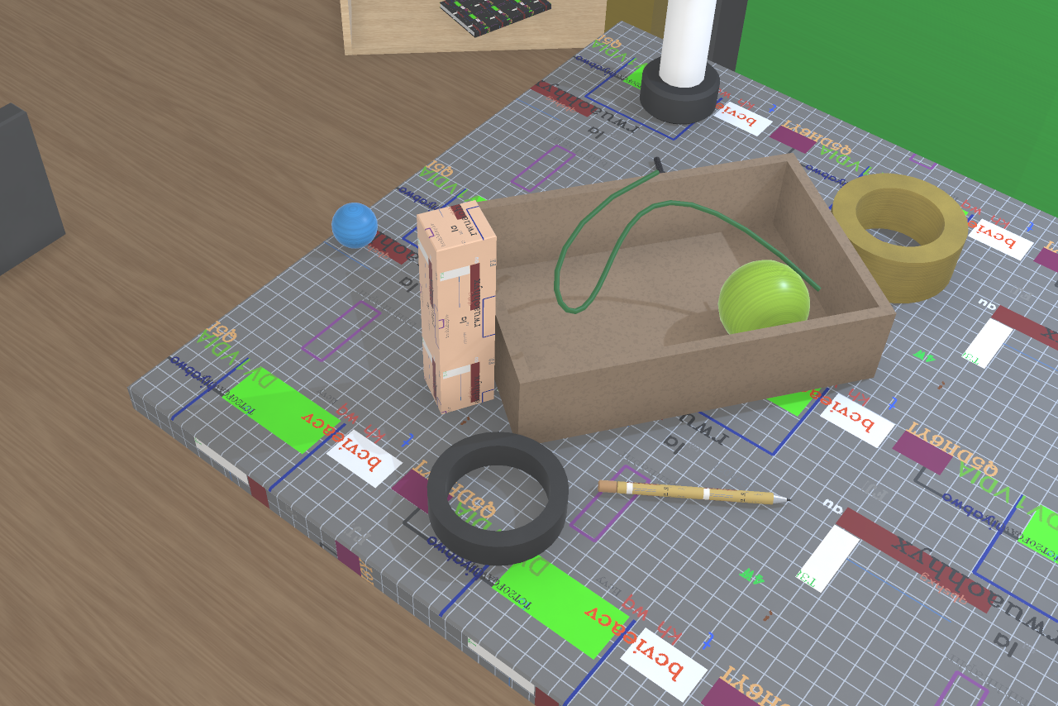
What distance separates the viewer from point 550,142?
1221mm

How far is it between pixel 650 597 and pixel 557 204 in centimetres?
34.8

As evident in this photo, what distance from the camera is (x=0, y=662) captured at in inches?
70.66

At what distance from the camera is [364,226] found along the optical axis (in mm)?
1087

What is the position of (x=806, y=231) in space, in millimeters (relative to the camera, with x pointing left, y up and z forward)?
(-237, 103, 1083)

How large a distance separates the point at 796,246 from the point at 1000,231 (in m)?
0.20

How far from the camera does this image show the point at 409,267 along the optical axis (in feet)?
3.61

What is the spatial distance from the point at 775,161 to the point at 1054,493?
355 millimetres

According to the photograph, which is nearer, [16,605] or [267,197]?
[16,605]

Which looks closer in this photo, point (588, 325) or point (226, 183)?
point (588, 325)

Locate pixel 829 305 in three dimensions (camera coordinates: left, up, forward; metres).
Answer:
(-0.252, 0.040, 1.064)

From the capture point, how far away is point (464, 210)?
88.9 cm

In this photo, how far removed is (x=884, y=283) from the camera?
1.07m

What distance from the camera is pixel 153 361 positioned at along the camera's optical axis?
218.3 centimetres

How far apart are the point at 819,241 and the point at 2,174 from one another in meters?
1.64

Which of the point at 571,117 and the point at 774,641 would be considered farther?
the point at 571,117

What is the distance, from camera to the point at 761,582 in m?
0.90
